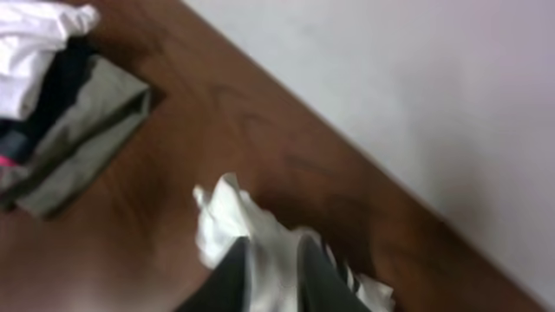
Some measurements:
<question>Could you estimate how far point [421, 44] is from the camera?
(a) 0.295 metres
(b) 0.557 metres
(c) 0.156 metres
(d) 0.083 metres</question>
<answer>a</answer>
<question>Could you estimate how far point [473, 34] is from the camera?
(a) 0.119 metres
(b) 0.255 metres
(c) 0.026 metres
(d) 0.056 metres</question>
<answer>b</answer>
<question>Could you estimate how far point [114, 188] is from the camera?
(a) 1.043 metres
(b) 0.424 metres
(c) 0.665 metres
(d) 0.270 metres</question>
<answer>b</answer>
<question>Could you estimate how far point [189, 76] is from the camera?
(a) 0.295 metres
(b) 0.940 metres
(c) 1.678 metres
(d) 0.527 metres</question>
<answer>d</answer>
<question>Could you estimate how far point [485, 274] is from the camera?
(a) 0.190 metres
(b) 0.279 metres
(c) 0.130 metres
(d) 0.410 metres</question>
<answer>d</answer>
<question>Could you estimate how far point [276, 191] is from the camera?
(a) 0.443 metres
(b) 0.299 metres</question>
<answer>a</answer>
